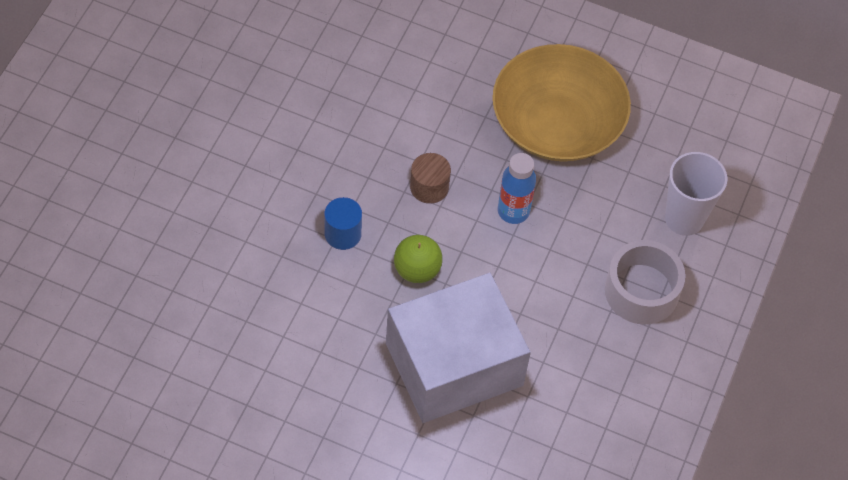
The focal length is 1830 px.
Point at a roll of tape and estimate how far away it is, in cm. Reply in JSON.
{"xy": [652, 259], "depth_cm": 229.9}
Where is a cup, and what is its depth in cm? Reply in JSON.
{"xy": [693, 191], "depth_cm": 234.0}
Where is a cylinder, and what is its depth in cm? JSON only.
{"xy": [430, 178], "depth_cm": 231.5}
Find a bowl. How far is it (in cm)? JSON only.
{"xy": [561, 102], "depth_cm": 243.0}
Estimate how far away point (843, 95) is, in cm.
359.1
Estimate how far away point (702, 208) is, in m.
2.267
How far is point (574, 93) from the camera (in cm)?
243.5
